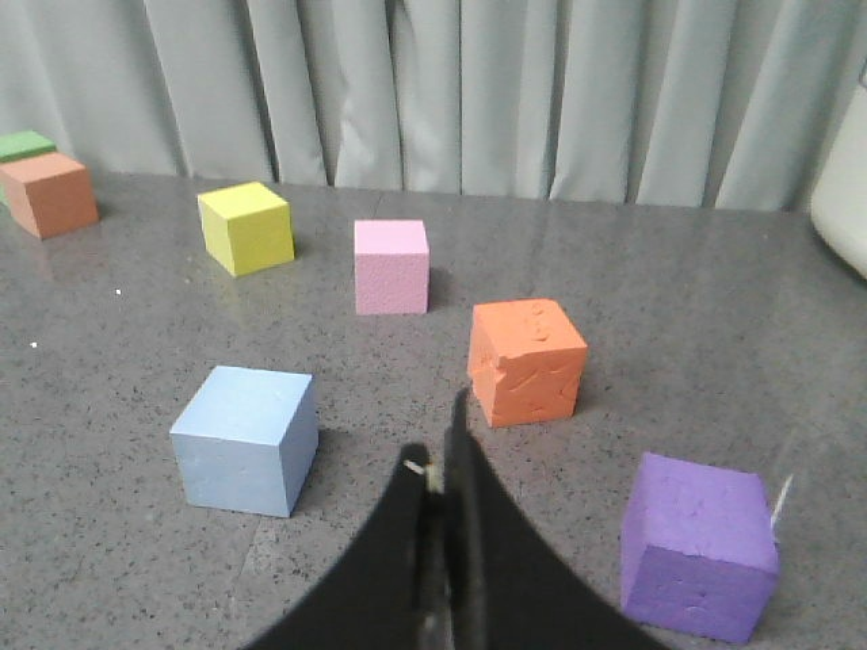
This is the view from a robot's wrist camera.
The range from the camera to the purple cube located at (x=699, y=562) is 30 cm.
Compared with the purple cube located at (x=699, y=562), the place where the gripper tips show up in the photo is higher.
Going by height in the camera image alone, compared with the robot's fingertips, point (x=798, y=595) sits lower.
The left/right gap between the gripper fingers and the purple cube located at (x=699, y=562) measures 12 cm right.
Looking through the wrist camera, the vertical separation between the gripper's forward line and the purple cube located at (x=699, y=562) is 14 cm down.
